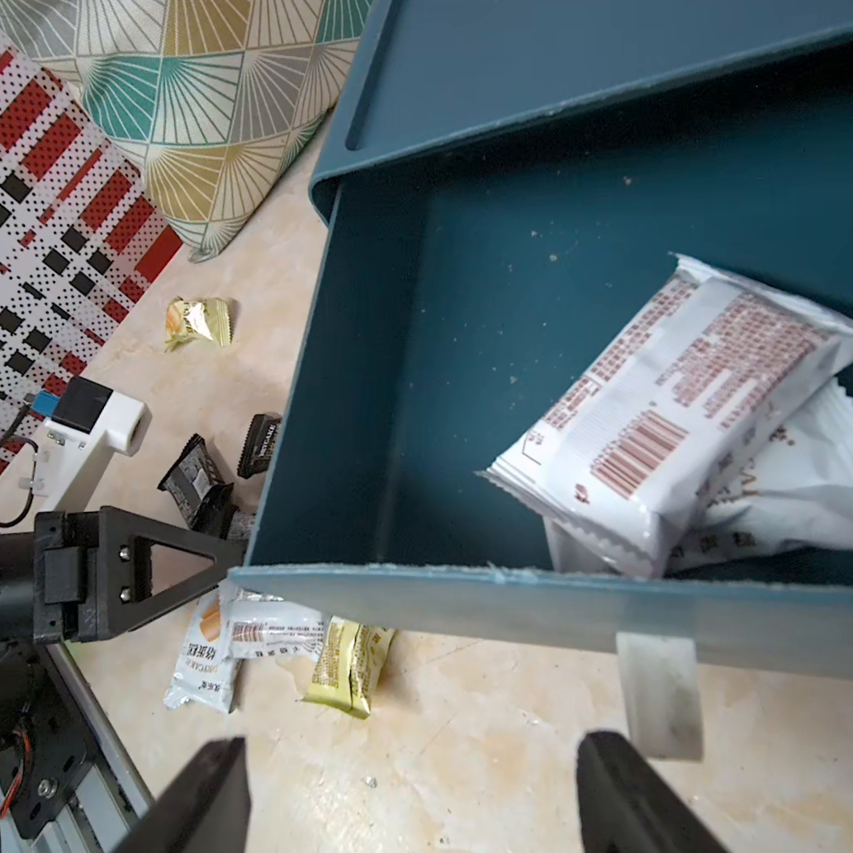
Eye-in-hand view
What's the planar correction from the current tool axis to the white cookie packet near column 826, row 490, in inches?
3.9 inches to the right, then 1.0 inches up.
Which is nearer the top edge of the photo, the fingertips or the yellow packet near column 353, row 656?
The yellow packet near column 353, row 656.
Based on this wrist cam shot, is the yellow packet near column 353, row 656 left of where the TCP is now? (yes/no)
Yes.
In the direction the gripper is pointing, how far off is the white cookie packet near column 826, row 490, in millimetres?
52 millimetres.
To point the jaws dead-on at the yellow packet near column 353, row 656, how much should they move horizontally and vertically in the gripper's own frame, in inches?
1.2 inches to the left, then 5.9 inches down.
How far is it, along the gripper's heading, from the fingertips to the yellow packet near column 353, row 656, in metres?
0.180 metres.
